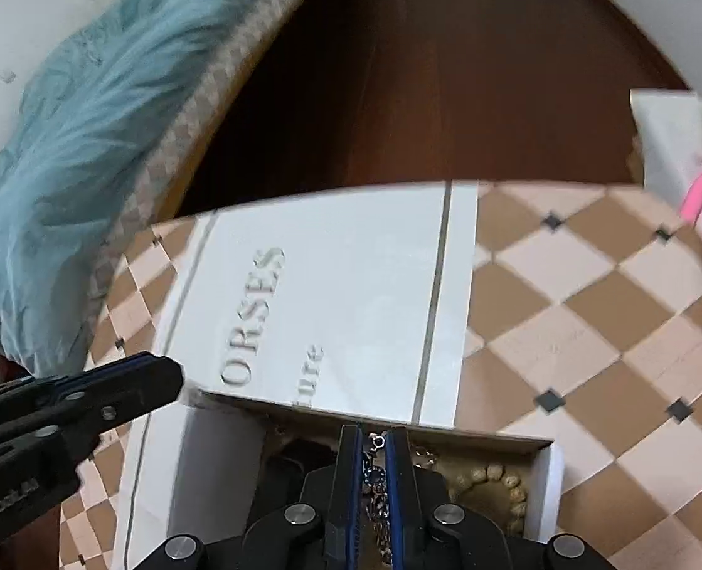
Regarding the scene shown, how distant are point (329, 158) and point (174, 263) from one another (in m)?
0.76

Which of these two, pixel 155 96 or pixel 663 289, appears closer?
pixel 663 289

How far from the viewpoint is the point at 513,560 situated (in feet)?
0.19

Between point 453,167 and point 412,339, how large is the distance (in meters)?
0.73

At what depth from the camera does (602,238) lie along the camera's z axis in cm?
21.5

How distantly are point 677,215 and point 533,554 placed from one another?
0.26 metres

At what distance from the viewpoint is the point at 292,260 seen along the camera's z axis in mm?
299

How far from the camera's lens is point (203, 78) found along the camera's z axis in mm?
611

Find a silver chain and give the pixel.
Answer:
(379, 497)

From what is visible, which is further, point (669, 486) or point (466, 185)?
point (466, 185)

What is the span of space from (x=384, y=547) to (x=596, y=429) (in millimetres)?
135

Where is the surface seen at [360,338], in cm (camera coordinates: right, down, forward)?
(0.6, 3.5, 24.7)

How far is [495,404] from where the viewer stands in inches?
7.75

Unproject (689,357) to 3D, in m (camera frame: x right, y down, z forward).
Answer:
(0.199, 0.034, 0.160)

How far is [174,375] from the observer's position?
14.4cm

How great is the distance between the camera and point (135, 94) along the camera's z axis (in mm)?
474

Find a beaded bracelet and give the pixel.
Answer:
(492, 478)

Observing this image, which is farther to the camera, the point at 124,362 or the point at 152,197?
the point at 152,197

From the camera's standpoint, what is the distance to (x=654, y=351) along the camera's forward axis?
17.1 centimetres

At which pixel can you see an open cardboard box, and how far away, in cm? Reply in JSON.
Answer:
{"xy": [213, 466], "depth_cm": 19.0}
